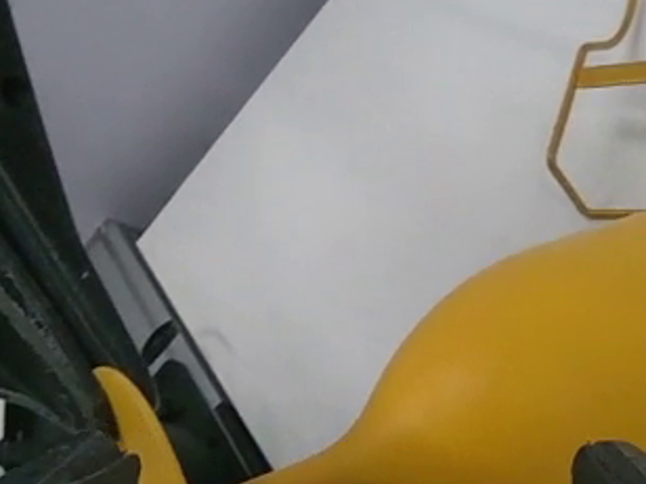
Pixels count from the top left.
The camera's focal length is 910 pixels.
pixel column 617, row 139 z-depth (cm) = 49.3
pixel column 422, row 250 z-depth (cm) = 55.1
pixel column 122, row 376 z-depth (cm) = 19.1
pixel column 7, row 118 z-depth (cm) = 21.4
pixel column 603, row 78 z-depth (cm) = 46.0
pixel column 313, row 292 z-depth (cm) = 59.9
